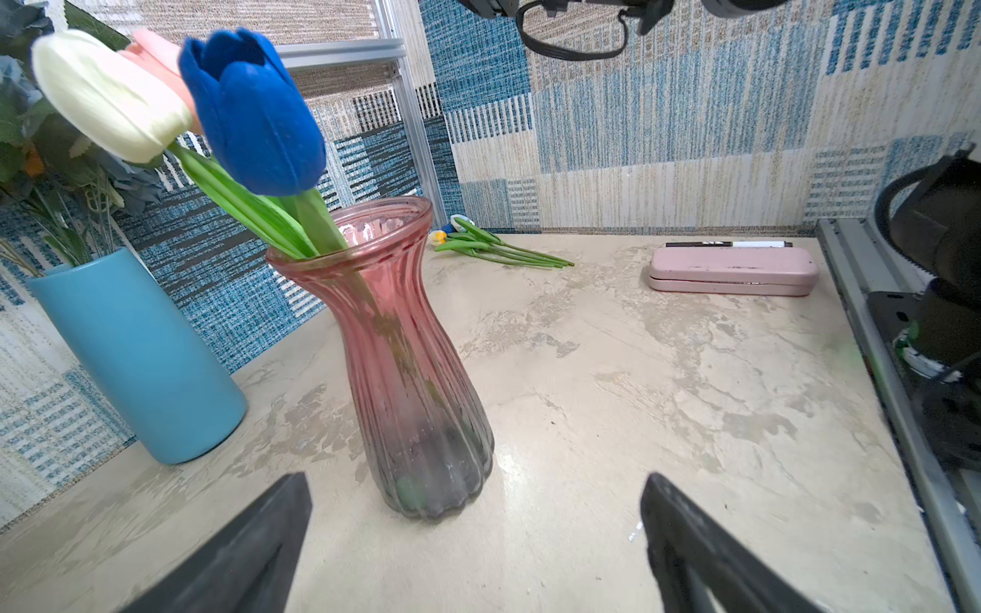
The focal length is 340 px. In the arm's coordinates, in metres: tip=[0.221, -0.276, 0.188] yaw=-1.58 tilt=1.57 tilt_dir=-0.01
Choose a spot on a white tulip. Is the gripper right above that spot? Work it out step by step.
White tulip: at (114, 100)
Going straight down, the gripper lands: below the image
Error right in the image ≈ -0.109 m
Error up in the image ≈ 0.088 m
Image right, in the arm's axes = (cos(yaw), sin(yaw)) = (cos(-1.58), sin(-1.58)) = (-0.009, -1.000)
Image up, in the arm's axes = (-sin(yaw), cos(yaw)) = (1.000, -0.009)
Move = error right × image right + error up × image up = -0.109 × (-0.009, -1.000) + 0.088 × (1.000, -0.009) = (0.089, 0.108) m
New position = tip + move = (0.221, -0.276) + (0.089, 0.108) = (0.310, -0.168) m
Distance to move = √(0.089² + 0.108²) = 0.140 m
Lined up (within 0.02 m)? 0.140 ≥ 0.02, so no
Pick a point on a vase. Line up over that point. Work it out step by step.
Vase: at (141, 352)
Going straight down, the gripper lands: below the image
Error right in the image ≈ -0.338 m
Error up in the image ≈ 0.220 m
Image right, in the arm's axes = (cos(yaw), sin(yaw)) = (cos(-1.58), sin(-1.58)) = (-0.009, -1.000)
Image up, in the arm's axes = (-sin(yaw), cos(yaw)) = (1.000, -0.009)
Move = error right × image right + error up × image up = -0.338 × (-0.009, -1.000) + 0.220 × (1.000, -0.009) = (0.223, 0.336) m
New position = tip + move = (0.221, -0.276) + (0.223, 0.336) = (0.444, 0.060) m
Distance to move = √(0.223² + 0.336²) = 0.403 m
Lined up before moving (within 0.02 m)? 0.403 ≥ 0.02, so no
